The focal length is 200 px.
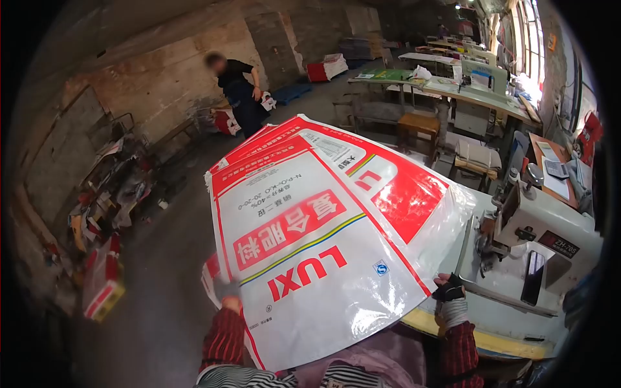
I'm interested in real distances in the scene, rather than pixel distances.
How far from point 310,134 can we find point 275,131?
0.27 metres

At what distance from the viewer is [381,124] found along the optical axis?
2.19 m

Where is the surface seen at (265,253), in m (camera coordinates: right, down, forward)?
(-0.126, 0.204, 0.588)

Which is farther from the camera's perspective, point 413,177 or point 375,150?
point 375,150

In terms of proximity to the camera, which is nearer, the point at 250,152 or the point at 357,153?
the point at 357,153

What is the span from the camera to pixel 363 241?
20.26 inches

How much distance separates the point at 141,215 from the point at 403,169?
3.26 m

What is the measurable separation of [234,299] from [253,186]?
457 millimetres

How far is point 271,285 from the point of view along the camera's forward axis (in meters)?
0.51

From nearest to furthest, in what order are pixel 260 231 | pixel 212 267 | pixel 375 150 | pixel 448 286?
pixel 448 286 < pixel 260 231 < pixel 375 150 < pixel 212 267

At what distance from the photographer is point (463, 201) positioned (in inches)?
20.94

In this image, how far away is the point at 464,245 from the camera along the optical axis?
0.43 metres

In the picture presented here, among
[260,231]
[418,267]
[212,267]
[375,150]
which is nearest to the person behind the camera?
[418,267]

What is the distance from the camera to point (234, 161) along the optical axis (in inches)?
40.28

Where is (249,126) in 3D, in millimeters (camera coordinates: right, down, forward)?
(-692, -745, 2288)

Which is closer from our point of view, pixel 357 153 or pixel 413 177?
pixel 413 177

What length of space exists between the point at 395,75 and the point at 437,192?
1639 mm

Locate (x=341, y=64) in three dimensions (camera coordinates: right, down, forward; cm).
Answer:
(96.0, -332.3, 452.8)

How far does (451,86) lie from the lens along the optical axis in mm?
1263

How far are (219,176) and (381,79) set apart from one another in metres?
1.72

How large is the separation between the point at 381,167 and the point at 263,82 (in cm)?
434.5

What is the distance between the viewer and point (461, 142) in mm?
1019

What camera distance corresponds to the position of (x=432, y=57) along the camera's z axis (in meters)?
2.25
